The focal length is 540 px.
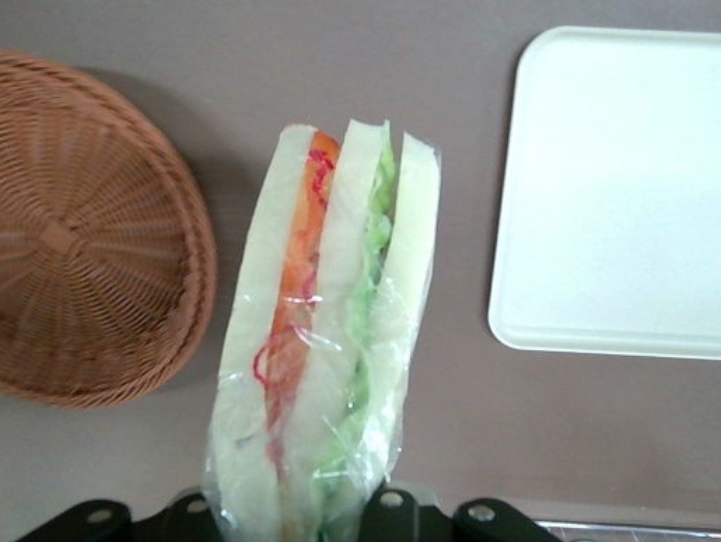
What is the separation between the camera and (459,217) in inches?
18.00

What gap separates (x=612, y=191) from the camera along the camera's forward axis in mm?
436

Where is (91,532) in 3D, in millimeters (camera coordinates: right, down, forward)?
(-51, 50, 104)

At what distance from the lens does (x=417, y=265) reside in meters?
0.142

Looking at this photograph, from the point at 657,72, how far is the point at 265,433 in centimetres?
41.9

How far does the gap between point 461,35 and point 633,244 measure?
0.732ft

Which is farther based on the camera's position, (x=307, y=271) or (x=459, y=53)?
(x=459, y=53)

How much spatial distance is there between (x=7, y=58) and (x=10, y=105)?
0.058 m

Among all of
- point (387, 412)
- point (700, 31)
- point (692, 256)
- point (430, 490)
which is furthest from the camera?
point (430, 490)

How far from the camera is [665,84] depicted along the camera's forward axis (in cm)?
40.5

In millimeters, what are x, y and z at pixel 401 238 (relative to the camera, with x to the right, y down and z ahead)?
(11, -8, 143)

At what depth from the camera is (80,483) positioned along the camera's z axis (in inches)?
23.22

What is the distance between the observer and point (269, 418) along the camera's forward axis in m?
0.122

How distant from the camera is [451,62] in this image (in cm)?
41.6

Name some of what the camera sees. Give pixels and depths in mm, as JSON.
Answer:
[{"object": "basket", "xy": [52, 224], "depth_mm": 471}, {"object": "sandwich", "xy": [326, 356], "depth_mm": 127}, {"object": "tray", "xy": [672, 188], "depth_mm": 431}]

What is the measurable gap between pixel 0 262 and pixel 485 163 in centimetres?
42.9

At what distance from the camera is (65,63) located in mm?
440

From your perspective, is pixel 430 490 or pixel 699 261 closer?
pixel 699 261
